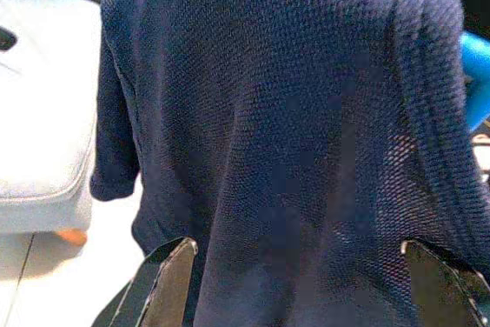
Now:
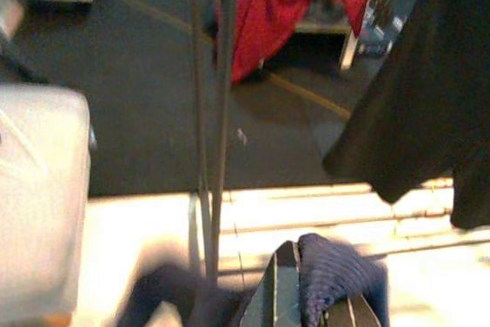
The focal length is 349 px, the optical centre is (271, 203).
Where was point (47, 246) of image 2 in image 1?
[56, 153]
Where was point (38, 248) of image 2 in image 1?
[47, 153]
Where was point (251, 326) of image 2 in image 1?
on the gripper
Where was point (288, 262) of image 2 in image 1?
on the gripper
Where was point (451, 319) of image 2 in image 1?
hidden
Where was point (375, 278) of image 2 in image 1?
on the gripper
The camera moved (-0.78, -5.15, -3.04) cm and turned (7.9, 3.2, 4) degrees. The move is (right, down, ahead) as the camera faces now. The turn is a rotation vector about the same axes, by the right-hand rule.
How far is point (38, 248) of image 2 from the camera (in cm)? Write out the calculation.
Match in image 1: (47, 153)
Lens distortion: small
Corrected for the turn = (47, 153) rotated by (-7.9, -3.2, -4) degrees = (19, 217)
Parallax in y = 217 - 248 = -31 px
Pixels from centre = 217 - 203 = 14 px
Depth = (focal length · move down - pixels from centre · move ahead) / parallax = (349 · (-5.15) - 14 · (-3.04)) / (-31) = (-1797.35 - (-42.56)) / (-31) = -1754.79 / (-31) = 56.6 cm
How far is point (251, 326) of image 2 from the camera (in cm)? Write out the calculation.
Match in image 1: it moves with the camera, so can't triangulate
Estimated depth ≈ 7.4 cm
